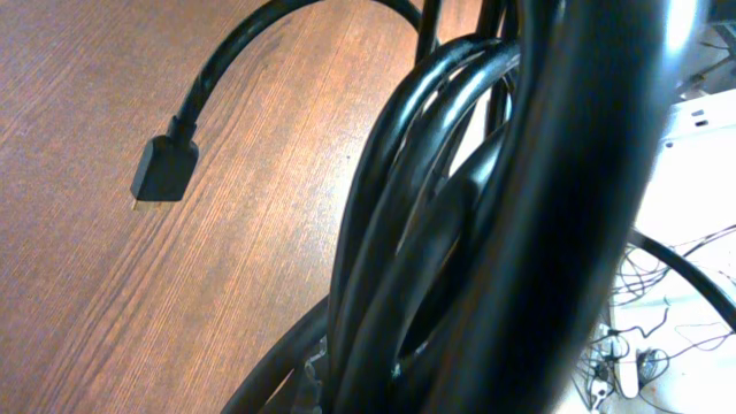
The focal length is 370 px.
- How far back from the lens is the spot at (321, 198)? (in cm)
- The camera is separated from the spot at (321, 198) by 42.4 cm.
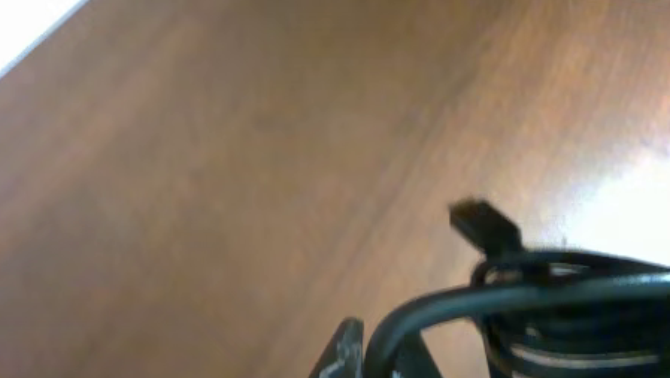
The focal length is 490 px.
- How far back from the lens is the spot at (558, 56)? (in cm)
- The camera is separated from the spot at (558, 56) by 48.8 cm.
